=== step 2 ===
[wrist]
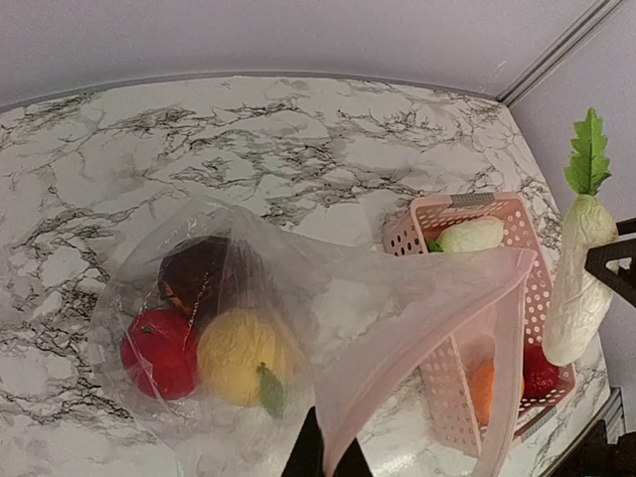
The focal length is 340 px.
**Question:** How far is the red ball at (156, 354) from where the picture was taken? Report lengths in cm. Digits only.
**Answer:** 26.5

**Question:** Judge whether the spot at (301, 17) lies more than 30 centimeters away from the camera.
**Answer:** yes

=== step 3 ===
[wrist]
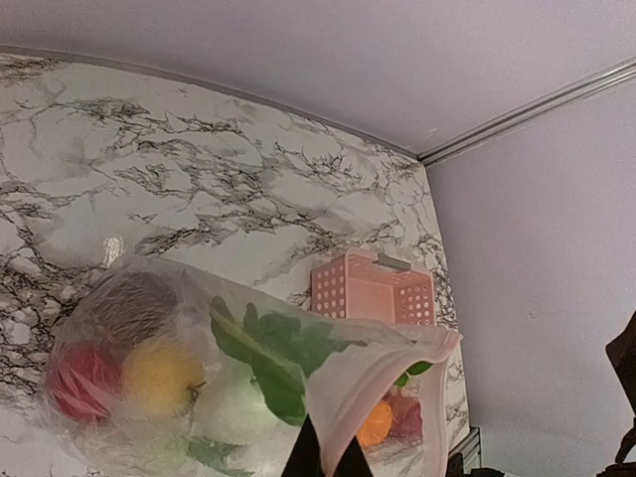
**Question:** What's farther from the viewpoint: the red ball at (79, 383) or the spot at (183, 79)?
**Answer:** spot at (183, 79)

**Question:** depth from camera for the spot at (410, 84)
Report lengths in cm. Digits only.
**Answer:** 55.3

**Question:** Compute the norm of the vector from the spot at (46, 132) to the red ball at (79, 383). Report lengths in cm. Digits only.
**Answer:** 27.7

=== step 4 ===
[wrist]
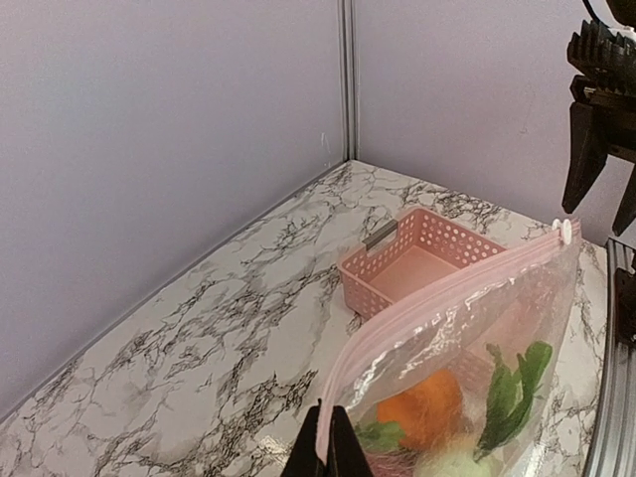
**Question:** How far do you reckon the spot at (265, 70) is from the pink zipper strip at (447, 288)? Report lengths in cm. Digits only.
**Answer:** 62.6

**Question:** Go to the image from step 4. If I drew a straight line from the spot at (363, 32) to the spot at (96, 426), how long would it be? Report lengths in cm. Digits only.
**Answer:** 95.5

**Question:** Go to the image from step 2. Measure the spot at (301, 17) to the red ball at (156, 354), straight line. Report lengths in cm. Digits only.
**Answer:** 44.3

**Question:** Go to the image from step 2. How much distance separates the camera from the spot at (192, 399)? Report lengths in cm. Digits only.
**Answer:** 27.2

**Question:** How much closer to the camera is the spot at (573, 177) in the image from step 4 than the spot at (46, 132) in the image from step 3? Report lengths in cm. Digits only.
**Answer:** 9.1

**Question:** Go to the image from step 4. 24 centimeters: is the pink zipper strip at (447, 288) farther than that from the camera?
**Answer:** no

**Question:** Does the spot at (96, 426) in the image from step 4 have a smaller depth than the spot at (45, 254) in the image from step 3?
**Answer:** no

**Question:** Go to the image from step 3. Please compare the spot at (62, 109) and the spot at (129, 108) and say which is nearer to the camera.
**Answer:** spot at (62, 109)

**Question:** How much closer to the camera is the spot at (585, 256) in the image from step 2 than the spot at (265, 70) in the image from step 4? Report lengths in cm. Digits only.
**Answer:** 41.6

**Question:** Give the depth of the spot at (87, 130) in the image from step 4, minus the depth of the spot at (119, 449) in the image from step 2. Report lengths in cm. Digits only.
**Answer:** 14.5

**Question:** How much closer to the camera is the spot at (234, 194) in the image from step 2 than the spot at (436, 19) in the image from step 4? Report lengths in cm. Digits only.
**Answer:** 22.5

